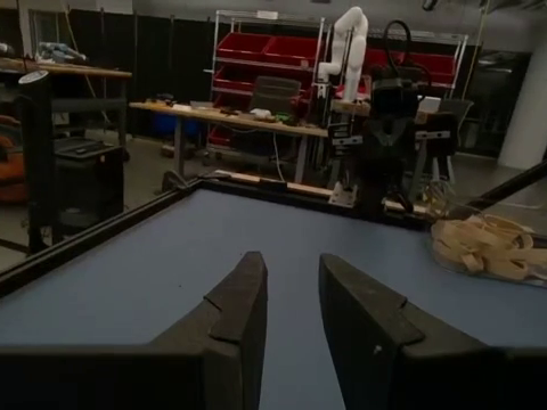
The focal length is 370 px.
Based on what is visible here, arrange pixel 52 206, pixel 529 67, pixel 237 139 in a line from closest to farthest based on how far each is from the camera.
pixel 52 206 → pixel 237 139 → pixel 529 67

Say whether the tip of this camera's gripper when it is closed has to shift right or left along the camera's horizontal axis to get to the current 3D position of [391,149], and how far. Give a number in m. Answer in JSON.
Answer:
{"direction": "right", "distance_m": 0.165}

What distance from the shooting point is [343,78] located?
2.72 m

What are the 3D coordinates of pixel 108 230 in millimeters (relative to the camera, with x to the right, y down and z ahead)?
(-246, 38, 543)

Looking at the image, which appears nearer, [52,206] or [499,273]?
[499,273]

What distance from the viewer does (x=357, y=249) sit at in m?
0.60

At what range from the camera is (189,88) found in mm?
4112

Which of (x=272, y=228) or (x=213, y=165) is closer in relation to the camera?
(x=272, y=228)

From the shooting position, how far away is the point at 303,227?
0.67 meters

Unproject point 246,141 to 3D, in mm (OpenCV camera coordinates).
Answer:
(-251, -588, 3442)

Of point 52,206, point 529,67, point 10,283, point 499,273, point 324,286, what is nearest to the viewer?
point 324,286

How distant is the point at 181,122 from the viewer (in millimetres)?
3297

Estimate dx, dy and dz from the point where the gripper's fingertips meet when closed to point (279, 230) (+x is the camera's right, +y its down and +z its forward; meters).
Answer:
(0.004, 0.024, 0.534)

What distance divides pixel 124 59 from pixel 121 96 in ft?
3.01

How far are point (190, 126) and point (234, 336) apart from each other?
404.3cm

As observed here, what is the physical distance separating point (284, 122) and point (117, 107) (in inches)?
68.49

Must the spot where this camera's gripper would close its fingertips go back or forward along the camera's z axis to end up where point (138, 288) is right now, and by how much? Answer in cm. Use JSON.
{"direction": "forward", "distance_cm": 32.0}

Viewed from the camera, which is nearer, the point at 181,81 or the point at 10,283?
the point at 10,283

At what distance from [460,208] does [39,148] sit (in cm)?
187.2

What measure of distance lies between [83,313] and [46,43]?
4089 mm

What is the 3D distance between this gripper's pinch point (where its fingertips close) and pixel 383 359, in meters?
0.05

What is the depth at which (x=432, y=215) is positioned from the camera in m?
0.73

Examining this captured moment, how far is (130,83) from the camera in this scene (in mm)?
4250

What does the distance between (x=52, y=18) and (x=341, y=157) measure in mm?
5023

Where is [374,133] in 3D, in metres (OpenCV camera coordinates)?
(0.150, -0.106, 0.557)

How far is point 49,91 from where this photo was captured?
1746 mm

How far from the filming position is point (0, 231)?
218.0 cm
